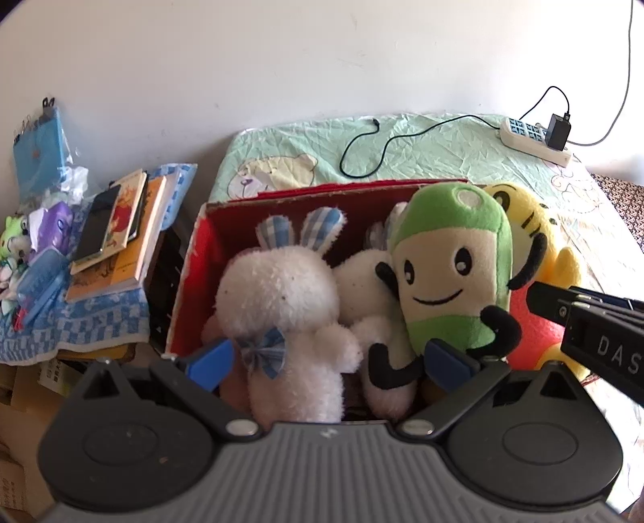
what's the real distance pixel (380, 323) to pixel (558, 178)
(in mm) Tell me briefly.
556 mm or so.
Of the two, pixel (107, 116) and the white bunny near (282, 294), which one is farther back? Tell me briefly.
Pixel (107, 116), it's more distant.
At what distance from the camera does pixel (104, 377) appear (mm)? Tell me briefly.
It's roughly 71 mm from the lens.
So how far away from us is the red box near (193, 274) in this picture (mm)? Tell me briefly.
220 mm.
Quick check: how far is pixel (318, 122) from the red belly near (531, 324) (mm)? Tell me briefly.
Looks like 571 mm.
Give the pixel coordinates of a green smiling plush.
(451, 274)
